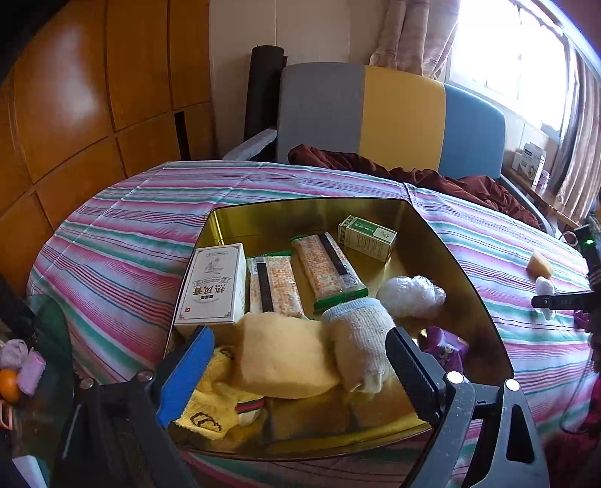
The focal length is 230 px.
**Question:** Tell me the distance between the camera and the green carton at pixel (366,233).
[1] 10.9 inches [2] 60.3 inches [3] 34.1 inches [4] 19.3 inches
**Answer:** 1

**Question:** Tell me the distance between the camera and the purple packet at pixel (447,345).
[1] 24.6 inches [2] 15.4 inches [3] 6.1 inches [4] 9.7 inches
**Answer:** 3

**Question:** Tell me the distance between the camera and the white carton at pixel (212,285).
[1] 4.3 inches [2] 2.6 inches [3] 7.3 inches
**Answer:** 3

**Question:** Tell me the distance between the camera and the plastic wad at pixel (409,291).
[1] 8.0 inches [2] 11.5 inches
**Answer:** 1

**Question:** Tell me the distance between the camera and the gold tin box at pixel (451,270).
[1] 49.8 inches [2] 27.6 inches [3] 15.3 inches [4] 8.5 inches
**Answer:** 4

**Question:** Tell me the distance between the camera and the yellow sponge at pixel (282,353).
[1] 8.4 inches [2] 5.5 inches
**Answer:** 2

